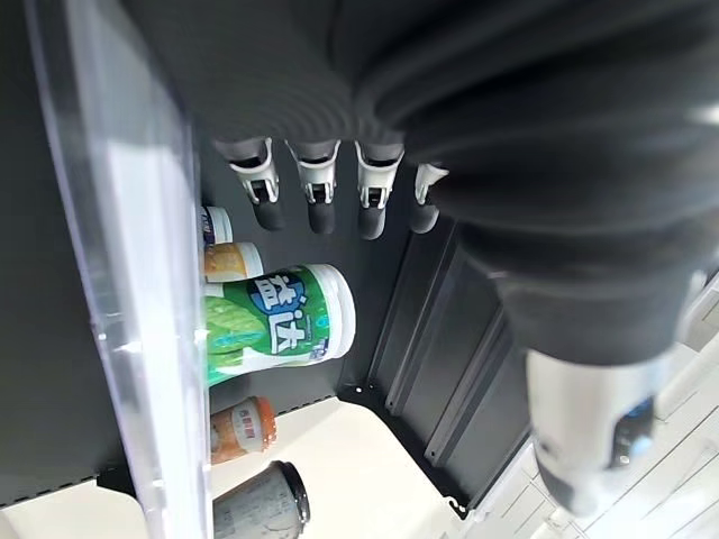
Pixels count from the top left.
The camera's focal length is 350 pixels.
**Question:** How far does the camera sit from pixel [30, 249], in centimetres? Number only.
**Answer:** 28.3

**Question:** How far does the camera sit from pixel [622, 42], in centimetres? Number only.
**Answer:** 3.8

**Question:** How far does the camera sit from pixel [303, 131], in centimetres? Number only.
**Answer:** 8.4

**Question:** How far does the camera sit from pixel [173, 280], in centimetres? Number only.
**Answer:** 10.5

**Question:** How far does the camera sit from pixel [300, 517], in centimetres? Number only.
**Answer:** 36.8

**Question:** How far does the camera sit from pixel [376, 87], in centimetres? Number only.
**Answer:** 6.1

